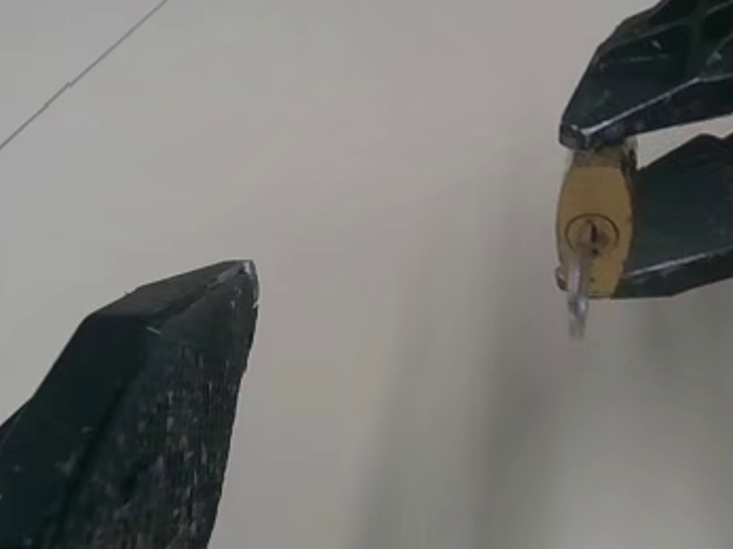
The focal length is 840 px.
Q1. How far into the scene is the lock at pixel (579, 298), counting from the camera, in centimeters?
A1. Approx. 11.9 cm.

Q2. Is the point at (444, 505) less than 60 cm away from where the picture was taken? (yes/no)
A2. Yes.

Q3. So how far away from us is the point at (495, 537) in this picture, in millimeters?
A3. Approx. 225 mm.

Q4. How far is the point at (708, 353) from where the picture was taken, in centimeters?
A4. Approx. 27.0 cm.

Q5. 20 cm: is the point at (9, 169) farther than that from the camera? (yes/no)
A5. Yes.

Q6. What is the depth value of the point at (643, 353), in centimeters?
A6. Approx. 27.0 cm.

